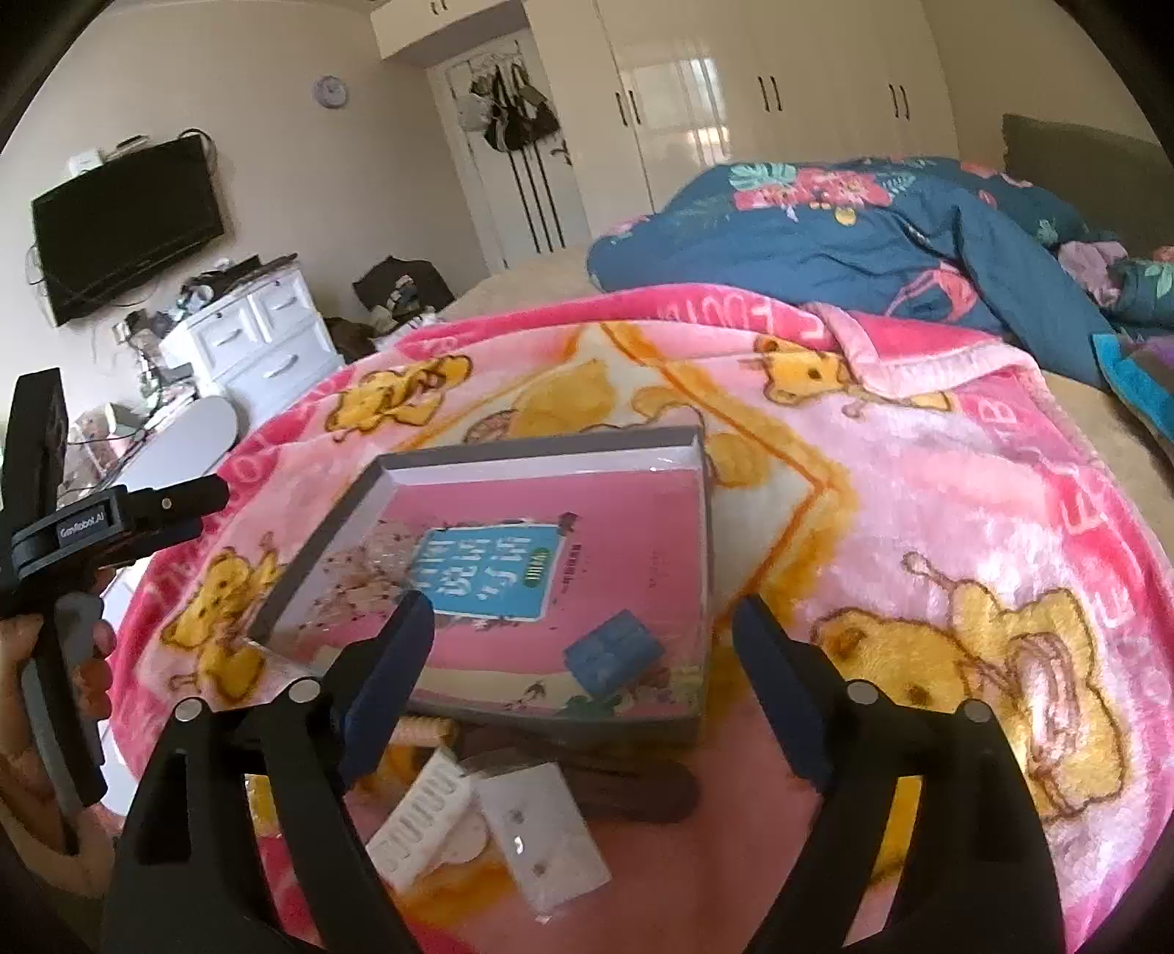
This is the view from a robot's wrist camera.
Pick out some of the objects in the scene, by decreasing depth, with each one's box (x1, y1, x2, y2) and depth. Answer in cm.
- black handbag: [511, 63, 561, 144], 235.4 cm
- white drawer cabinet: [161, 266, 343, 430], 118.6 cm
- blue cube: [564, 610, 664, 701], 20.9 cm
- white power strip: [367, 749, 473, 894], 13.5 cm

